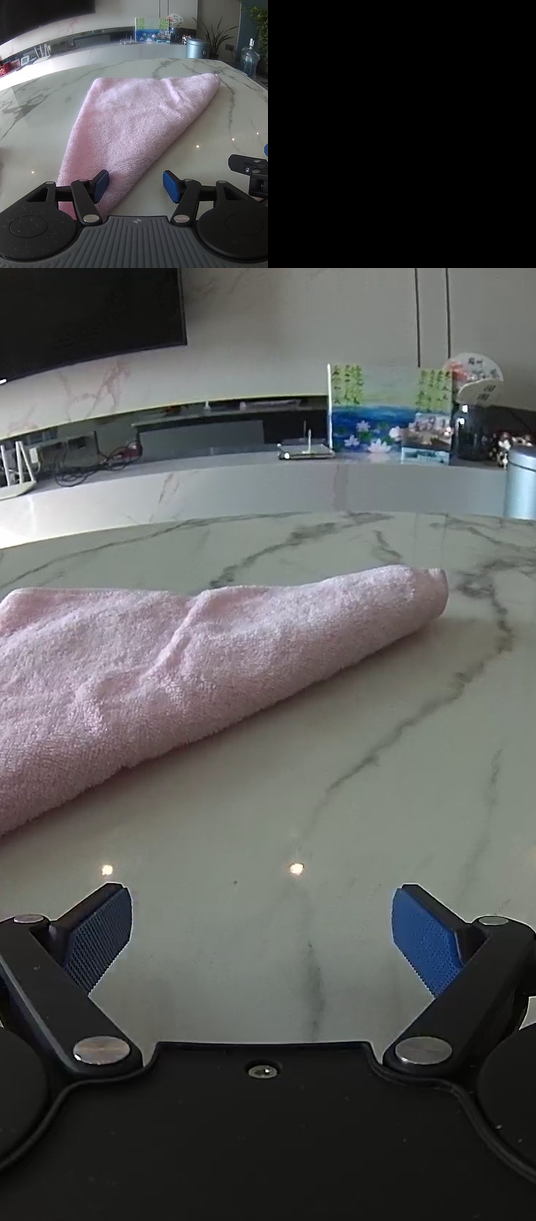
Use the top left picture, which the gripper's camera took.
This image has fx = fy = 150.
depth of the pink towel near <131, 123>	20.1 centimeters
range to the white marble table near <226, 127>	22.4 centimeters
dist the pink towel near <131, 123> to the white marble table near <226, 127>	15.9 centimeters
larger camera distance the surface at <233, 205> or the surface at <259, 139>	The surface at <259, 139>
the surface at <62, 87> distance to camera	36.9 centimeters
